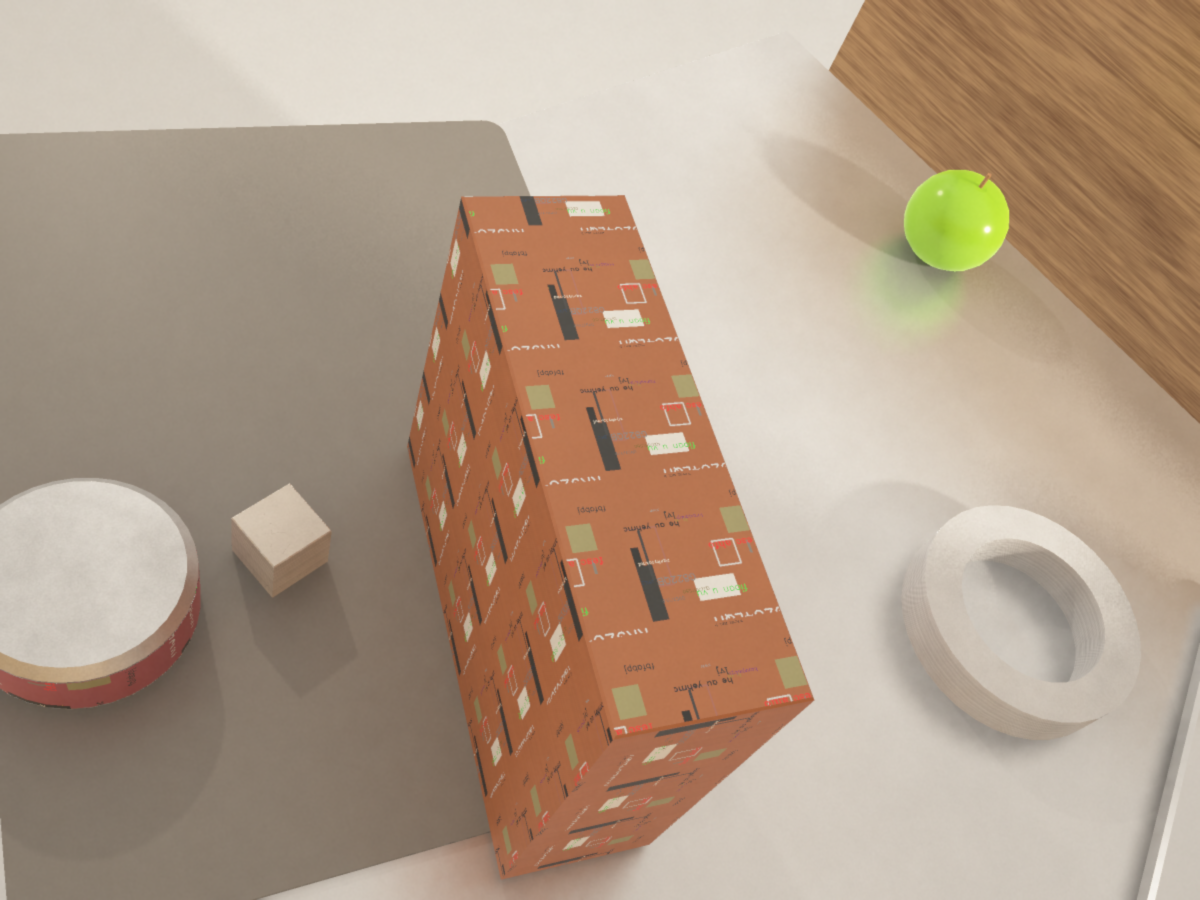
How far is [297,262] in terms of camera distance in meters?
0.565

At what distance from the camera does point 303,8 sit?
1.635 meters

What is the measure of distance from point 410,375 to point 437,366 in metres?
0.100

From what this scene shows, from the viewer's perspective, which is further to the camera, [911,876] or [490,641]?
[911,876]

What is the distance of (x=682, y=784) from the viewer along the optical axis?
1.208 ft

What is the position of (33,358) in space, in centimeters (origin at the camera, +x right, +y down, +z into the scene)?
(-25.2, -4.1, 49.7)

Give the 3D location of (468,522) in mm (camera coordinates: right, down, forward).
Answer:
(-50, 28, 424)

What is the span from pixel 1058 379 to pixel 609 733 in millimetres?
474

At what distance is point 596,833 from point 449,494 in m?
0.142

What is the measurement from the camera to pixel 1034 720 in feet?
1.668

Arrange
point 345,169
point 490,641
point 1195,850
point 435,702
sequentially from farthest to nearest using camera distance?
point 345,169
point 1195,850
point 435,702
point 490,641

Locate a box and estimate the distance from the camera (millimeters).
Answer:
(586, 539), 328 millimeters

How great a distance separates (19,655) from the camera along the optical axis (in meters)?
0.393

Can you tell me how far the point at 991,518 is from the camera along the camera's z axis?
1.846 ft

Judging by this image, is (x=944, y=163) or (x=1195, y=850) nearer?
(x=1195, y=850)

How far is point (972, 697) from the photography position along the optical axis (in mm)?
516

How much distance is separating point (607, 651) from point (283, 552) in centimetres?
18.9

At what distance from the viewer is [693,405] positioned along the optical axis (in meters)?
0.366
